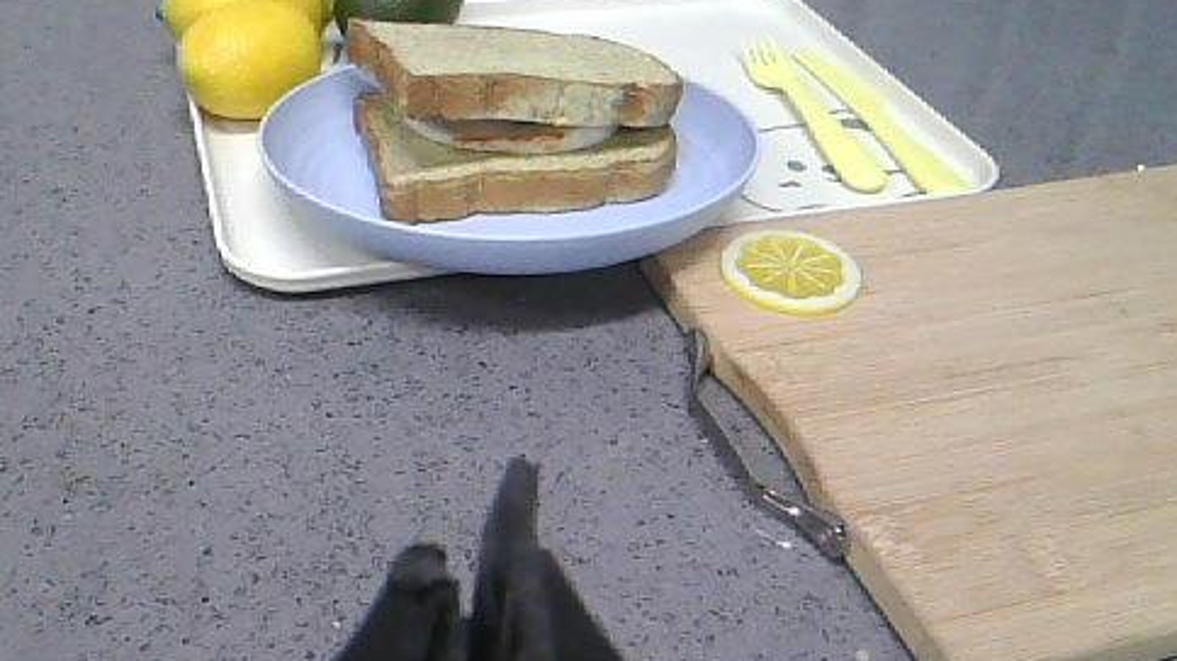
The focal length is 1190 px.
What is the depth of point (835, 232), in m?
0.524
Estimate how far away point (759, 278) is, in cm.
48.8
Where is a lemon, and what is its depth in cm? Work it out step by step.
Pixel: (791, 270)
Edge pixels: (720, 265), (860, 278)
Size in the image = √((860 − 720)² + (278 − 265)²) = 141 px
True size ≈ 5.7 cm
Depth = focal length × true size ÷ size in the image = 1190 × 5.7 ÷ 141 = 48.1 cm
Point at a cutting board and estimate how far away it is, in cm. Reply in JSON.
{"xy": [1025, 416], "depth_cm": 43.3}
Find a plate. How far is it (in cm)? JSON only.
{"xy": [310, 147], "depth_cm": 55.6}
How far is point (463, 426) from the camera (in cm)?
44.1
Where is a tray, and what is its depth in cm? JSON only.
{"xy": [699, 25], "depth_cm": 72.9}
